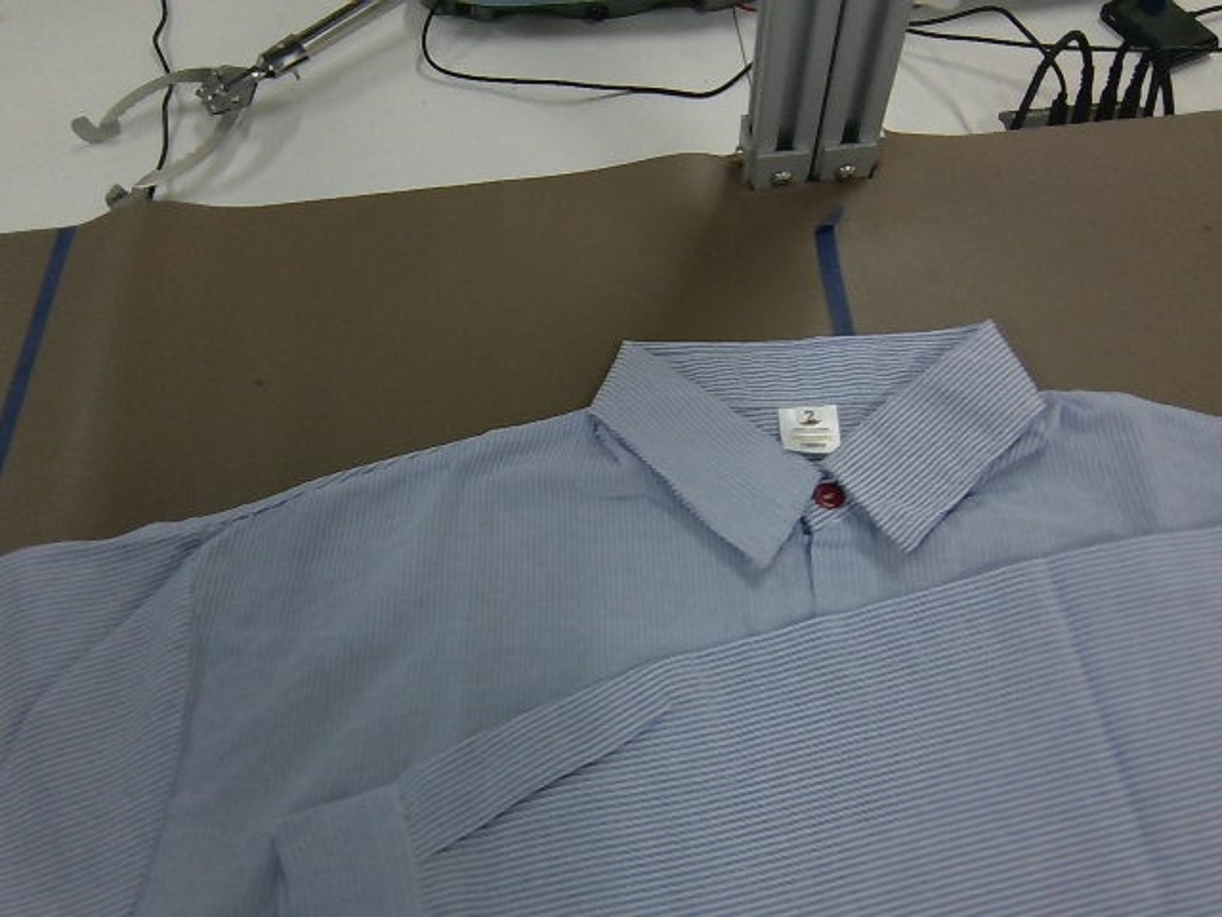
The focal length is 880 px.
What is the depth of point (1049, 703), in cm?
32.3
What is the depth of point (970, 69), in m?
0.64
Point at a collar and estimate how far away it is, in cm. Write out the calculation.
Pixel: (948, 400)
Edge pixels: (641, 456), (1018, 436)
Apparent size = sqrt((1018 - 641)**2 + (456 - 436)**2) = 378 px
Real size ~ 15.8 cm
Depth = focal length * real size / apparent size = 880 * 15.8 / 378 = 36.8 cm
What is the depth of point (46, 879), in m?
0.32
